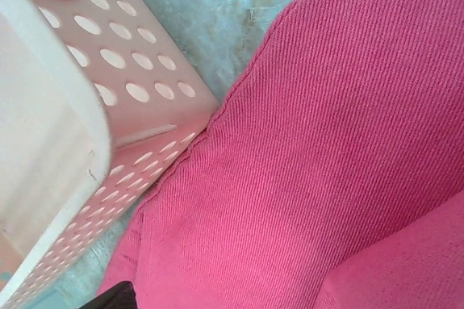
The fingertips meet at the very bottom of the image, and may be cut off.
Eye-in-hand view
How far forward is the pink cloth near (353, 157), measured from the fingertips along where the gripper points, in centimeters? About 5.6 cm along the axis.
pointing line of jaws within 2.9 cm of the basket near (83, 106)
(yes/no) no
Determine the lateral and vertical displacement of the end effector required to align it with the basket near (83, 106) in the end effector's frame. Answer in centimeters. It's 4.8 cm left and 5.5 cm up.
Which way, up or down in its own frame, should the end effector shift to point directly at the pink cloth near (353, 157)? The gripper should go up.
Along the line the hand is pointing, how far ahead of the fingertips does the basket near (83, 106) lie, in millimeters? Around 14 mm forward.
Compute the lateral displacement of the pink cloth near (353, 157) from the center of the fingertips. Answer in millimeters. Just about 39 mm right.
